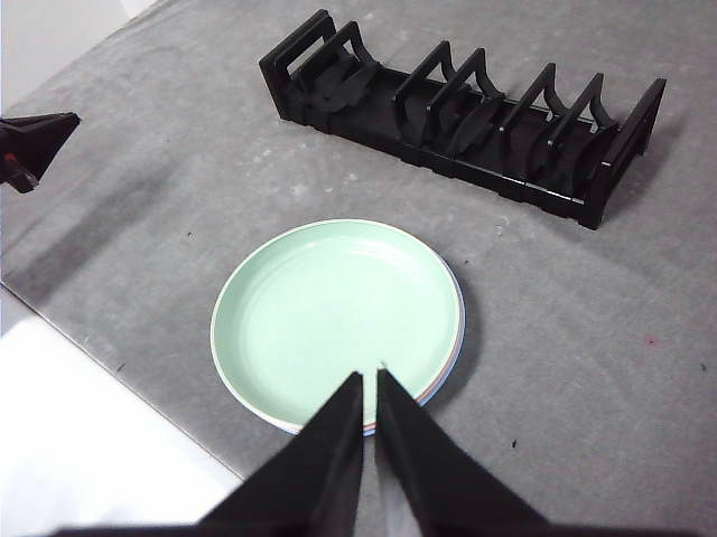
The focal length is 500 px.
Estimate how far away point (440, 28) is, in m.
0.69
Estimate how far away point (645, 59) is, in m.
0.57
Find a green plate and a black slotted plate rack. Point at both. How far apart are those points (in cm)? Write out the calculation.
Green plate: at (337, 314), depth ≈ 44.5 cm
Black slotted plate rack: at (471, 112), depth ≈ 54.9 cm
Difference across the image ≈ 25.2 cm
Depth difference = 54.9 − 44.5 = 10.4 cm
Total distance = √(difference across the image² + depth difference²) = √(25.2² + 10.4²) = 27.3 cm
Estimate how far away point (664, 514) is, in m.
0.32
